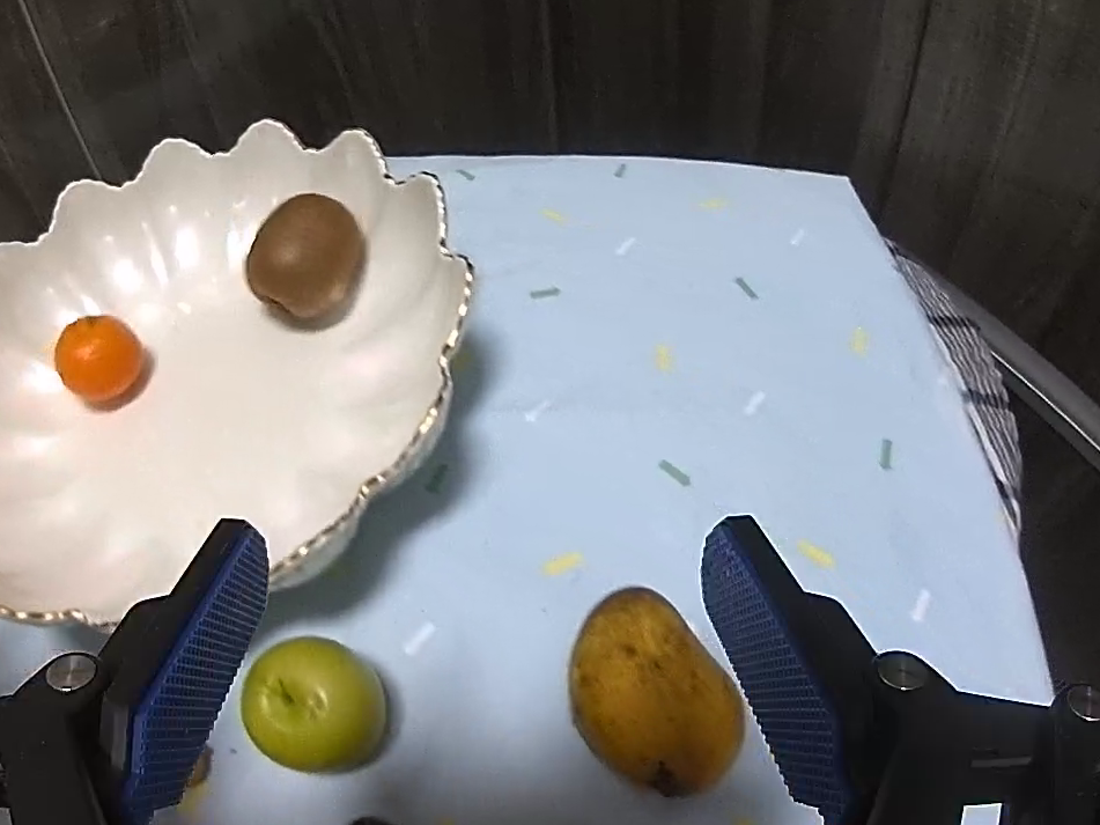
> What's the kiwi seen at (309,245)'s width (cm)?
5.4
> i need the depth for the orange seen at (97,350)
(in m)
0.310
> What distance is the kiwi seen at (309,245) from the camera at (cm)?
32.7
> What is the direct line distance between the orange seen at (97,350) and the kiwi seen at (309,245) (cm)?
11.7
